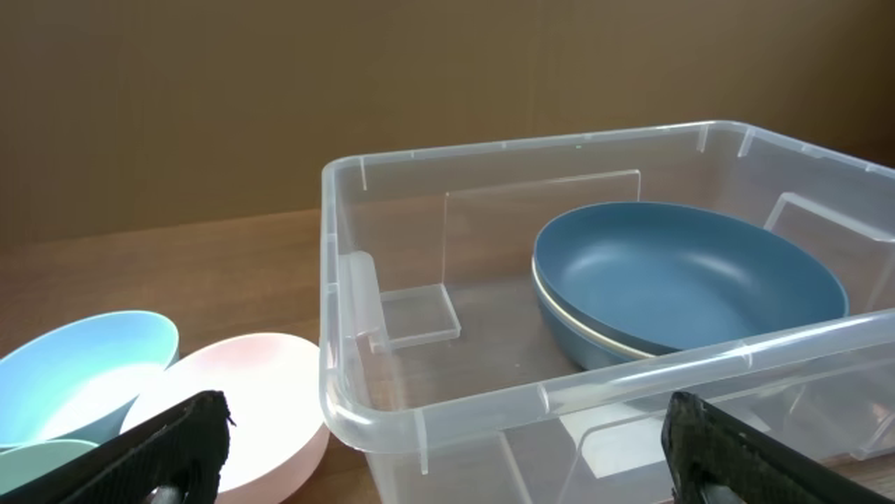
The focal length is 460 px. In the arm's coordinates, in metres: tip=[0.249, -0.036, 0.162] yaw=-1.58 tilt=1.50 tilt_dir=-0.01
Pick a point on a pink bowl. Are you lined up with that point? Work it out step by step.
Pink bowl: at (256, 366)
Spot straight below the gripper: below the image
Gap right in the image ≈ -0.137 m
Gap up in the image ≈ 0.166 m
Image right, in the arm's axes = (cos(yaw), sin(yaw)) = (cos(-1.58), sin(-1.58)) = (-0.009, -1.000)
Image up, in the arm's axes = (-sin(yaw), cos(yaw)) = (1.000, -0.009)
Move = gap right × image right + gap up × image up = -0.137 × (-0.009, -1.000) + 0.166 × (1.000, -0.009) = (0.167, 0.136) m
Goal = tip + move = (0.249, -0.036) + (0.167, 0.136) = (0.416, 0.100) m
Length of the move = √(0.167² + 0.136²) = 0.215 m
Lined up (within 0.02 m)? 0.215 ≥ 0.02, so no
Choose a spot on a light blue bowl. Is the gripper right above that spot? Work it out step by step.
Light blue bowl: at (76, 375)
Spot straight below the gripper: below the image
Gap right in the image ≈ -0.280 m
Gap up in the image ≈ 0.176 m
Image right, in the arm's axes = (cos(yaw), sin(yaw)) = (cos(-1.58), sin(-1.58)) = (-0.009, -1.000)
Image up, in the arm's axes = (-sin(yaw), cos(yaw)) = (1.000, -0.009)
Move = gap right × image right + gap up × image up = -0.280 × (-0.009, -1.000) + 0.176 × (1.000, -0.009) = (0.179, 0.278) m
Goal = tip + move = (0.249, -0.036) + (0.179, 0.278) = (0.428, 0.242) m
Length of the move = √(0.179² + 0.278²) = 0.331 m
Lined up (within 0.02 m)? 0.331 ≥ 0.02, so no
